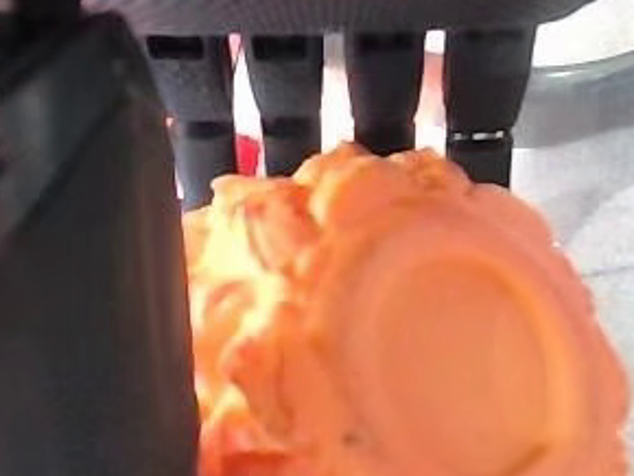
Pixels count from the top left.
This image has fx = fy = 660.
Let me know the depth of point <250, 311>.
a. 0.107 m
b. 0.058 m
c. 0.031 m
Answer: a.
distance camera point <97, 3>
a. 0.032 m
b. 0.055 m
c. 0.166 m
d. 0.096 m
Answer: d.
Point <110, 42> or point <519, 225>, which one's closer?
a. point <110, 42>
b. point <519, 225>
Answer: a.
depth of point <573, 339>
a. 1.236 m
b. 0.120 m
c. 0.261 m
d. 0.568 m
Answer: b.
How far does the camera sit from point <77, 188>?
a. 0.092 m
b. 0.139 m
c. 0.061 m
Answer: c.
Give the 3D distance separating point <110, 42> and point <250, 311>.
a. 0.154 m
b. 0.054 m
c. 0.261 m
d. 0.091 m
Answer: b.
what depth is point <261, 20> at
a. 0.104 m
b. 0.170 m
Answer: a.
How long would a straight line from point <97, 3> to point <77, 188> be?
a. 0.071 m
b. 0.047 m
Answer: b.
